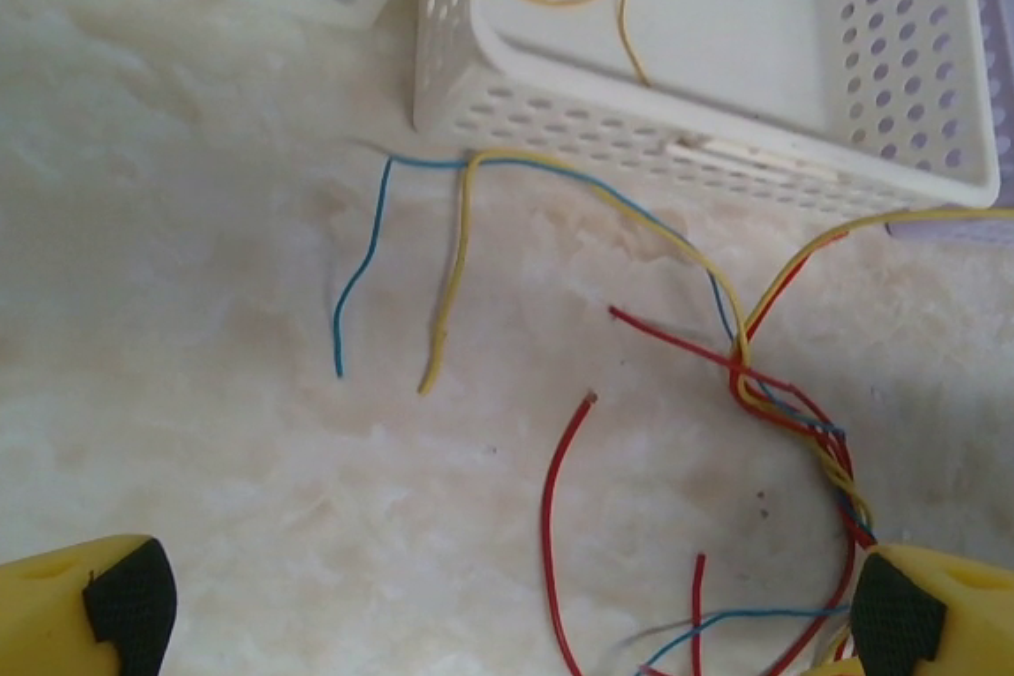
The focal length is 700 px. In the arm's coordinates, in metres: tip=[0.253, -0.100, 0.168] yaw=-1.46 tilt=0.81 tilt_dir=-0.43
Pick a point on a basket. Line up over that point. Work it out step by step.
Basket: at (661, 131)
Going straight down, the gripper lands at: (285, 511)
Gap right in the picture ≈ 0.103 m
Gap up in the picture ≈ 0.128 m
Picture right, in the arm's axes = (cos(yaw), sin(yaw)) = (cos(-1.46), sin(-1.46)) = (0.111, -0.994)
Picture up, in the arm's axes = (-sin(yaw), cos(yaw)) = (0.994, 0.111)
Move = gap right × picture right + gap up × picture up = 0.103 × (0.111, -0.994) + 0.128 × (0.994, 0.111) = (0.139, -0.088) m
New position = tip + move = (0.253, -0.100) + (0.139, -0.088) = (0.392, -0.188) m
Distance to move = √(0.139² + (-0.088)²) = 0.165 m
Lined up to begin with (within 0.02 m)? 0.165 ≥ 0.02, so no
